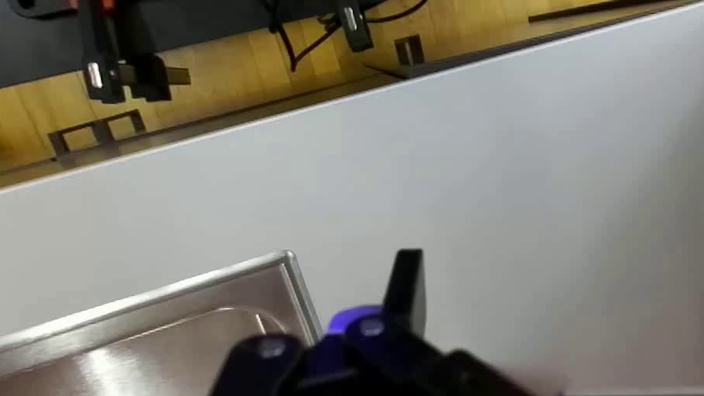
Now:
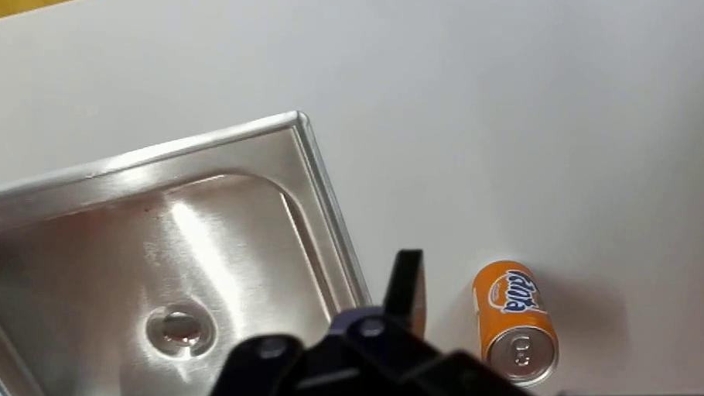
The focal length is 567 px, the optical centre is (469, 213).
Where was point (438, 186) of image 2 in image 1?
hidden
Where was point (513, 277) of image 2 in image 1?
hidden
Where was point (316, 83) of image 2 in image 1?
[301, 227]
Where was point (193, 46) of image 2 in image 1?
[191, 200]
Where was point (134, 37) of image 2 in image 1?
[138, 194]
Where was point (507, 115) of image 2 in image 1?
[465, 246]
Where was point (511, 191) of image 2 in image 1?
[469, 309]
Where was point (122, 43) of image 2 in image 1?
[125, 199]
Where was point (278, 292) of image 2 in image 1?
out of view
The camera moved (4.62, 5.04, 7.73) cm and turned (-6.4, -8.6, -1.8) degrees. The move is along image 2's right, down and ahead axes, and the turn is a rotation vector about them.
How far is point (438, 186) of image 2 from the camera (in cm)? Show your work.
Same point in image 1: hidden, so can't triangulate
Estimated depth ≈ 46.8 cm
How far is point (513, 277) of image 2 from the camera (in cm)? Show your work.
Same point in image 1: hidden, so can't triangulate
Estimated depth ≈ 47.0 cm
